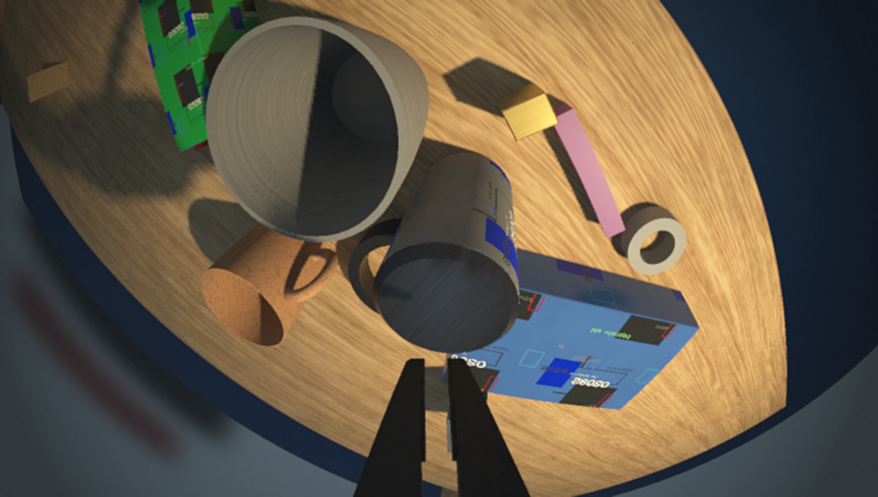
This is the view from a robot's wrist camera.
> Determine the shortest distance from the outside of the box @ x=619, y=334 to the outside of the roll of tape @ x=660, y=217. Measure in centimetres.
1.8 centimeters.
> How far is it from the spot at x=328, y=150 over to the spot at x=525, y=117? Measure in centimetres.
12.5 centimeters.
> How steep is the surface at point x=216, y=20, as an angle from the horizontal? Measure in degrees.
90°.
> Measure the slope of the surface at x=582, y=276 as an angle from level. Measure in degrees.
90°.
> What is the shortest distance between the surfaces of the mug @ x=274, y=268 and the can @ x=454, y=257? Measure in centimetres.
7.1 centimeters.
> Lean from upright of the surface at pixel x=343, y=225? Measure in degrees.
1°.
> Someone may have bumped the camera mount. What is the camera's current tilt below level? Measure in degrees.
55°.
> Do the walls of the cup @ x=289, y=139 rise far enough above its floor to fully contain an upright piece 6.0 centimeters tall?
Yes.
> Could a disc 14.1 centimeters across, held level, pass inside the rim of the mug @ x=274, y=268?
No.
